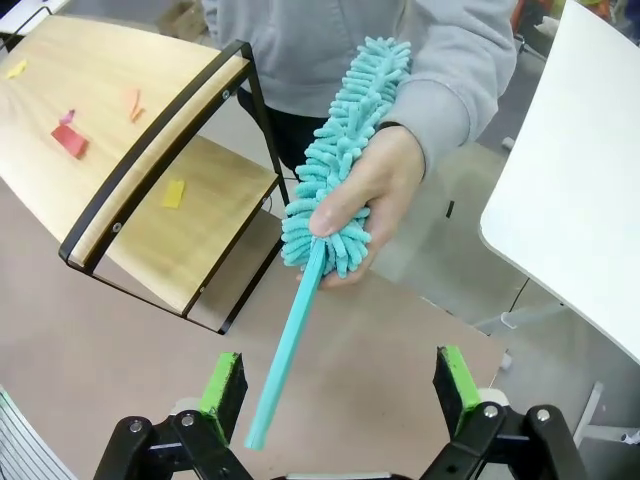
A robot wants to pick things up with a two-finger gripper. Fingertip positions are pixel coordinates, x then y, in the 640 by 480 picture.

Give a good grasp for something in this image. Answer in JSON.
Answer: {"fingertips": [[159, 104], [167, 169]]}

